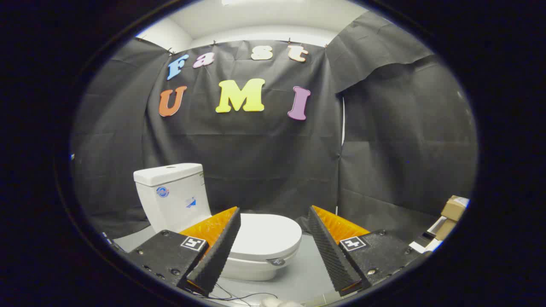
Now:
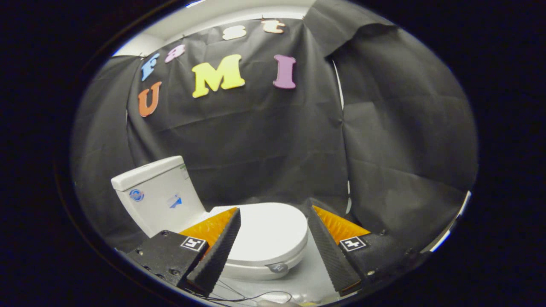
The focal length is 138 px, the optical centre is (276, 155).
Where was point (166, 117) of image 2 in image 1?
[185, 122]
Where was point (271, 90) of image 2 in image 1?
[284, 119]
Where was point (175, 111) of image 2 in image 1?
[195, 120]
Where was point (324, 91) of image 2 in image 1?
[330, 126]
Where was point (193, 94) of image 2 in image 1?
[216, 109]
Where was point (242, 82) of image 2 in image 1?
[262, 107]
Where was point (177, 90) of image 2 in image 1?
[200, 100]
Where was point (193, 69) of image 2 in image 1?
[220, 84]
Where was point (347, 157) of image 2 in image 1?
[339, 186]
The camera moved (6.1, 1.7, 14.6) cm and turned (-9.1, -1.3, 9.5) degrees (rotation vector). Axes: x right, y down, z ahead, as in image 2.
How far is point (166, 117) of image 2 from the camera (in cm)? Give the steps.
Match in image 1: (185, 122)
Lens distortion: too large to triangulate
Depth ≈ 82.3 cm
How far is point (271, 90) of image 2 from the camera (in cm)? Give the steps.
Match in image 1: (284, 119)
Lens distortion: too large to triangulate
Depth ≈ 85.8 cm
